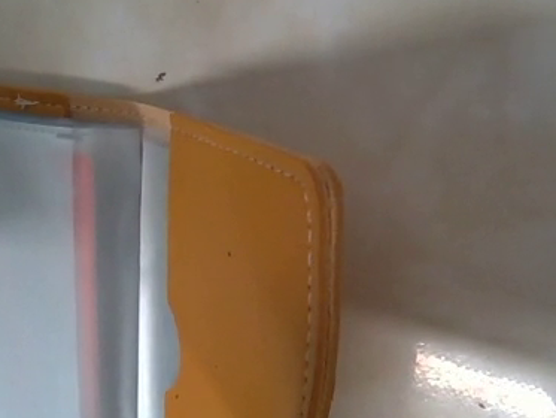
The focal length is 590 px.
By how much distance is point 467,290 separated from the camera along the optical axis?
120 mm

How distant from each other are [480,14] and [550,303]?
58 mm

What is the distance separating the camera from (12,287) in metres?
0.140

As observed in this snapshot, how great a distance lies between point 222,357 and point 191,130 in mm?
46

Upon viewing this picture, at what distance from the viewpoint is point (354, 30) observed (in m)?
0.120

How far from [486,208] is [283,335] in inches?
1.88

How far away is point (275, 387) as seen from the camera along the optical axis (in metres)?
0.109

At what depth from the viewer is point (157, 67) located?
0.456 feet

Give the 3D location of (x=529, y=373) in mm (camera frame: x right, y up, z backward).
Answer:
(53, -34, -118)

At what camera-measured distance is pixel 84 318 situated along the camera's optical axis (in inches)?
5.27

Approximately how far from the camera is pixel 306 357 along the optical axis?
0.105 meters

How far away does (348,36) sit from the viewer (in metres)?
0.121

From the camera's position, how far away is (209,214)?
0.115 m

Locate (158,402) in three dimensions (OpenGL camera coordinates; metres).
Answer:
(-0.028, -0.046, -0.137)

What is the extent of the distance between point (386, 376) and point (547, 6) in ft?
0.270

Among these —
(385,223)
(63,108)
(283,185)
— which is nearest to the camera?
(283,185)

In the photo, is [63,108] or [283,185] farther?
[63,108]

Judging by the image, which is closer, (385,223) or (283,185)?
(283,185)

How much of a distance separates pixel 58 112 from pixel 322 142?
6.5 cm

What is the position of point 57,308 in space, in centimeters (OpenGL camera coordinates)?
(-5.1, -2.3, -13.6)

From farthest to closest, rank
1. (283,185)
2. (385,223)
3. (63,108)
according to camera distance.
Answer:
(63,108) > (385,223) > (283,185)

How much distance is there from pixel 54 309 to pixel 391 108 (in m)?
0.088

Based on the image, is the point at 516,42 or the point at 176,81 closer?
the point at 516,42
